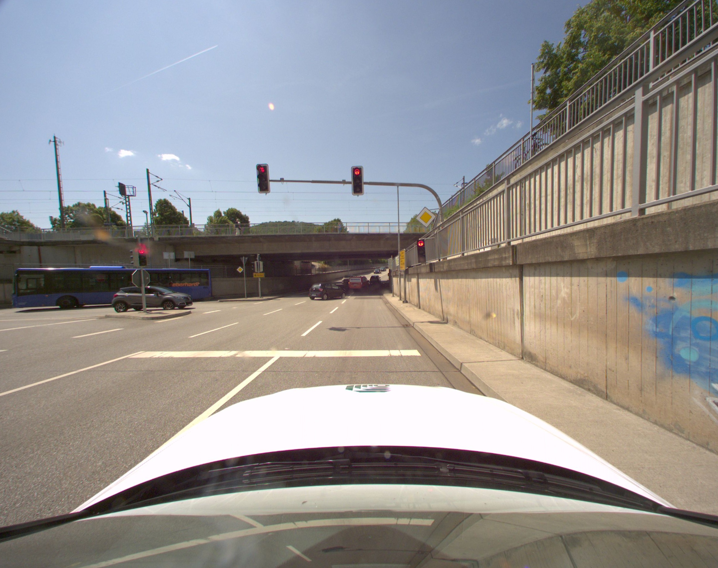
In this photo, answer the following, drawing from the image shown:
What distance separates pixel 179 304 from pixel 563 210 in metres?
19.8

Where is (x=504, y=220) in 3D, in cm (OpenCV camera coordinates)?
(268, -117, 513)

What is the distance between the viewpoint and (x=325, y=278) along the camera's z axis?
190 feet

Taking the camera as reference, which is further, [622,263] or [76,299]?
[76,299]

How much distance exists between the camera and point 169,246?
93.6 feet

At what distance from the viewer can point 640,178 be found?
2.64 meters

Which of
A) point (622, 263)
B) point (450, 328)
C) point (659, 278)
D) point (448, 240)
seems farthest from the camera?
point (448, 240)

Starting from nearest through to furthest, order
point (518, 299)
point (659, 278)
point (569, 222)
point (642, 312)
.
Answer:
point (659, 278)
point (642, 312)
point (569, 222)
point (518, 299)

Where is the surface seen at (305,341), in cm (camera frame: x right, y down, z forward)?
(-155, 153, 706)

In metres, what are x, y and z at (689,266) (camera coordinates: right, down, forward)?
(2.63, -0.13, 2.18)

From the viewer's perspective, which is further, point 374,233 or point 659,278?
point 374,233

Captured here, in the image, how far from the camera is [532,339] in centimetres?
430

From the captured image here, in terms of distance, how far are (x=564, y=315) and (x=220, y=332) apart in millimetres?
8876

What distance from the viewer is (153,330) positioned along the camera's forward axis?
8.95m

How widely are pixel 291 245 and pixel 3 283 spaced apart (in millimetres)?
24204

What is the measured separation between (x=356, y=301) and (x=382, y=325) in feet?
39.3

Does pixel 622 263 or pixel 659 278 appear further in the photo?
pixel 622 263

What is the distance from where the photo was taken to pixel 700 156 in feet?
6.99

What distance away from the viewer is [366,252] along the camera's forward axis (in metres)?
35.9

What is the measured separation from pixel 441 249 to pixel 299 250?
76.4ft

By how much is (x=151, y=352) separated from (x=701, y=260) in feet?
28.1

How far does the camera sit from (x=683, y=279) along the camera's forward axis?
7.29 feet

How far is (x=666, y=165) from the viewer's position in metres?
2.41
